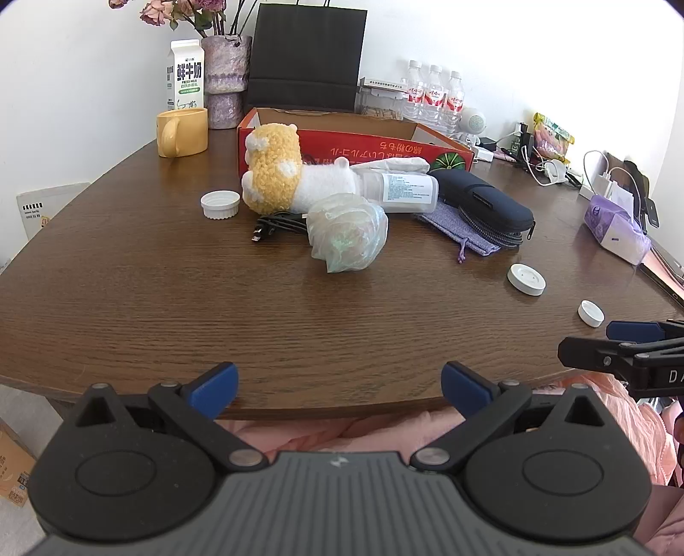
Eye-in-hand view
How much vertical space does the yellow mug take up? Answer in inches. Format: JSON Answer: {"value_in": 2.9}
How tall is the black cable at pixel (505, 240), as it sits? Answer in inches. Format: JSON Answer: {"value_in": 0.7}
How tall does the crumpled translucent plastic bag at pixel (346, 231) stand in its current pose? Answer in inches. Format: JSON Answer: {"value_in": 2.3}
